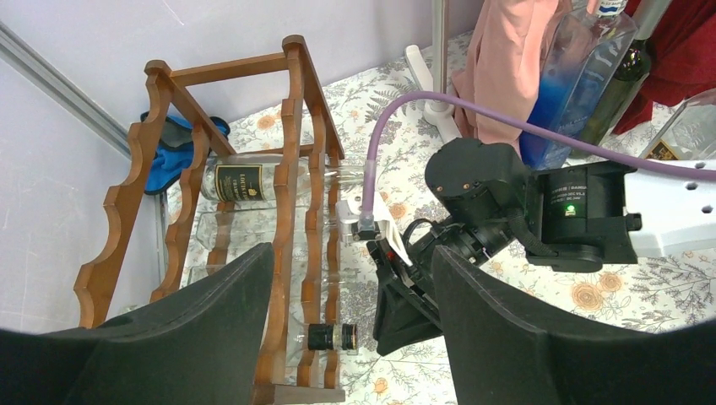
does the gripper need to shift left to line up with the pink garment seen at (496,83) No.
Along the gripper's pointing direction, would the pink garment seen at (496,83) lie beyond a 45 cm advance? No.
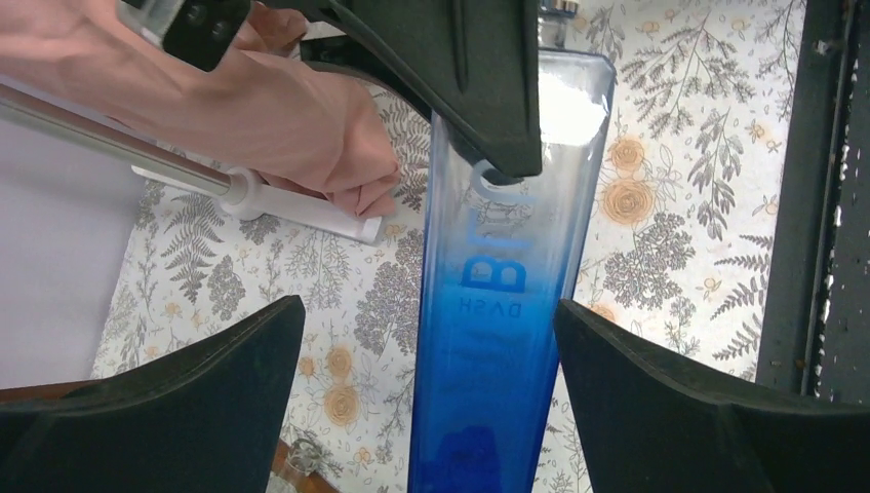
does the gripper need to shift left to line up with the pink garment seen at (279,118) Yes.
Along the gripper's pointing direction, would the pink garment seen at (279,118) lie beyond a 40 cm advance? No.
